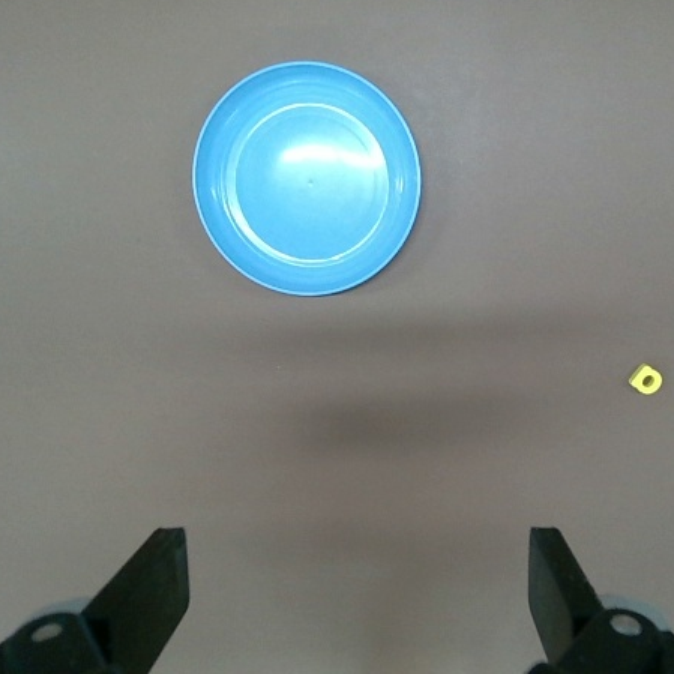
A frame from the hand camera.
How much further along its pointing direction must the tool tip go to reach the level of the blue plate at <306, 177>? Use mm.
371 millimetres
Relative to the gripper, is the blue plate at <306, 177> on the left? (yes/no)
yes
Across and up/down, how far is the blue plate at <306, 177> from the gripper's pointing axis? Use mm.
70 millimetres left, 158 millimetres up
